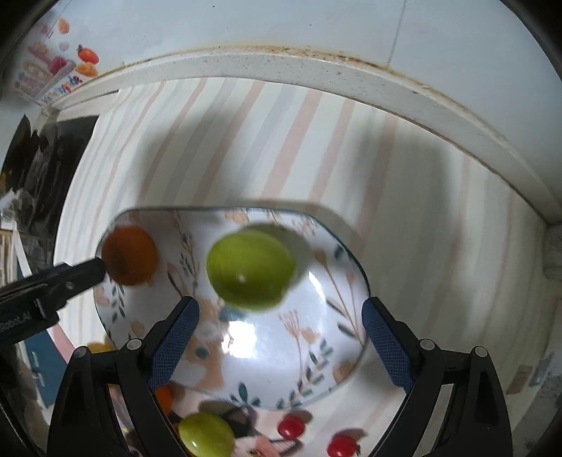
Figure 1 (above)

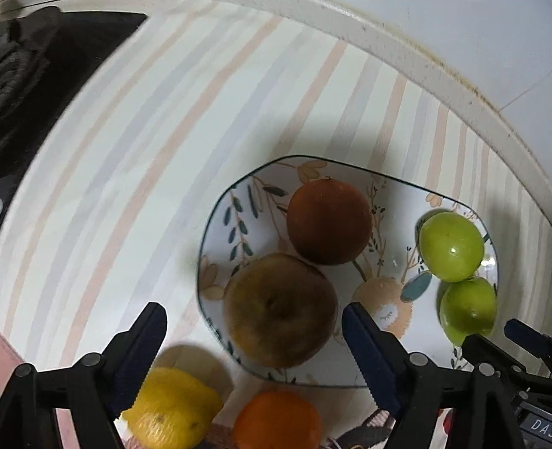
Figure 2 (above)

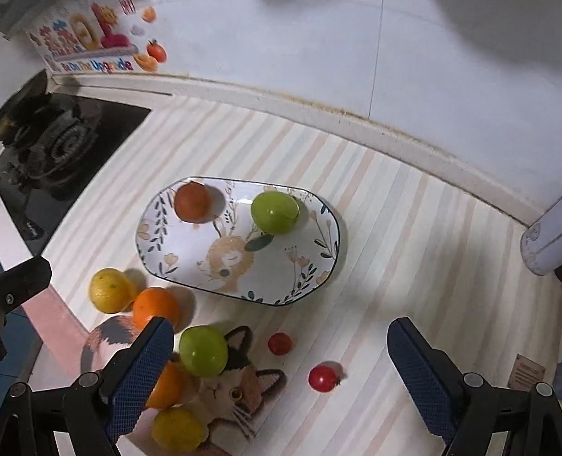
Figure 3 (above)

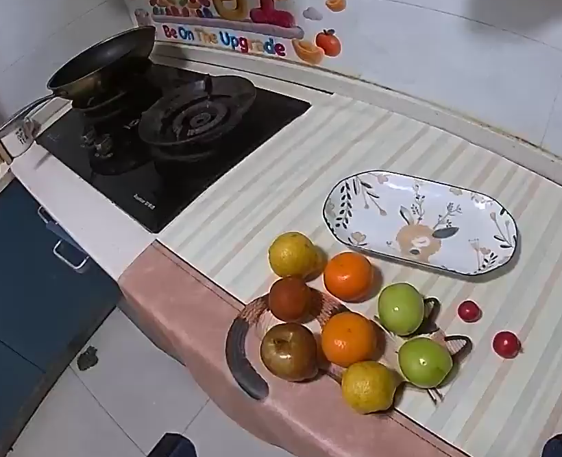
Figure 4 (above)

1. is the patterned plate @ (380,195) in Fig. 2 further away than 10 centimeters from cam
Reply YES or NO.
YES
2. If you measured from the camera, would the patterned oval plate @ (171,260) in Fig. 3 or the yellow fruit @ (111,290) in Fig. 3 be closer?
the yellow fruit
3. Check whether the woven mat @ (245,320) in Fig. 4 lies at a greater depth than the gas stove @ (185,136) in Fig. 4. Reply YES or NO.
NO
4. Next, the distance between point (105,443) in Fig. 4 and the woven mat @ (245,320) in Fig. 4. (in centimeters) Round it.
around 109 centimeters
